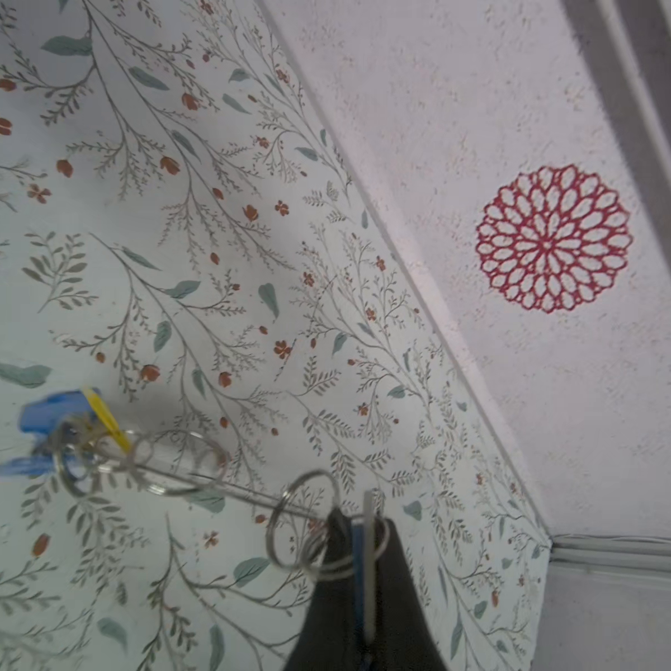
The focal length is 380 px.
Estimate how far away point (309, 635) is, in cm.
6.1
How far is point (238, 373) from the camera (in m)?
0.307
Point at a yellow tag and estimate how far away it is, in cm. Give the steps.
Position in the image: (95, 401)
Edge pixels: (85, 387), (130, 451)
Apparent size = sqrt((130 - 85)^2 + (451 - 387)^2) = 78 px
Actual size ≈ 4.6 cm
Distance = focal length * actual size / apparent size = 380 * 4.6 / 78 = 22.4 cm
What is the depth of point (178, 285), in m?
0.292
